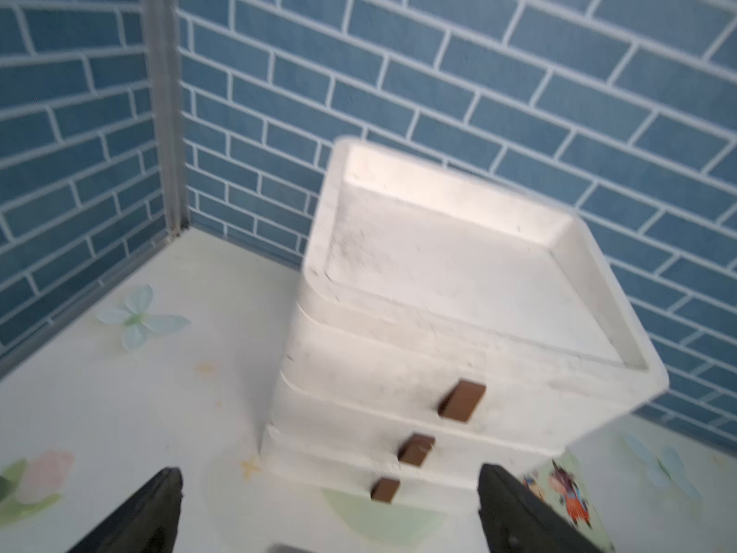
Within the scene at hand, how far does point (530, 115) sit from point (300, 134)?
0.310m

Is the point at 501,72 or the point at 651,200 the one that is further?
the point at 651,200

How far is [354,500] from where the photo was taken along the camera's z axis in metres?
0.335

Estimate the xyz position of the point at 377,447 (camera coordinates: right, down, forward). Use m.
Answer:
(0.008, 0.154, 0.292)

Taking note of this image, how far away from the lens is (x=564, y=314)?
0.291 metres

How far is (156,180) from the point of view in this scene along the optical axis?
1.731 feet

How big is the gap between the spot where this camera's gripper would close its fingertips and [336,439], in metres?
0.215

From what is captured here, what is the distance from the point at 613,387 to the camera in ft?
0.750

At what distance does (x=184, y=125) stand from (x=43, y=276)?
300 millimetres

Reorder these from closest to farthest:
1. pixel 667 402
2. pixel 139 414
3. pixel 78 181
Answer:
pixel 139 414, pixel 78 181, pixel 667 402

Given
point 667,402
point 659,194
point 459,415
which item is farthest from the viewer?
point 667,402

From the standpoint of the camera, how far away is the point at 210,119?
48.9 centimetres

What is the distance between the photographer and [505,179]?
0.469 metres

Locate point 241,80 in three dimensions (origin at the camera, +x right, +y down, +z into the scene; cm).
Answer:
(-18.9, -26.8, 45.1)

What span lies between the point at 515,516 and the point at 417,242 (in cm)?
24.5

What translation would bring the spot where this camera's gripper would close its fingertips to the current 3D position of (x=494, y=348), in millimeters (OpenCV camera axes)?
(91, -12, 117)

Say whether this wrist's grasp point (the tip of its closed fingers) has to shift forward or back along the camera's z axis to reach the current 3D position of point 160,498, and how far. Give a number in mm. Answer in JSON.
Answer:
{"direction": "back", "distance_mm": 21}

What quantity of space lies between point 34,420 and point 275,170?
0.436 m

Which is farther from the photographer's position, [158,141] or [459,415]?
[158,141]

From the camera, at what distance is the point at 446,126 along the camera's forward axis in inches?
17.56

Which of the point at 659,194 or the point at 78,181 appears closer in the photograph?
the point at 78,181

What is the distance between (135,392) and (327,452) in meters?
0.244

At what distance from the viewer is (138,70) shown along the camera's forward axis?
1.412ft

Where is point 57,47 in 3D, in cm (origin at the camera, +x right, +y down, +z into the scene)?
(-35.0, -24.2, 32.2)

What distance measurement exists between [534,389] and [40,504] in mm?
434

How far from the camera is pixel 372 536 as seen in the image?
12.45 inches

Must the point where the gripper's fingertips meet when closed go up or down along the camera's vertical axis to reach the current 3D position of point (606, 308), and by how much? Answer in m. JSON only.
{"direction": "up", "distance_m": 0.030}
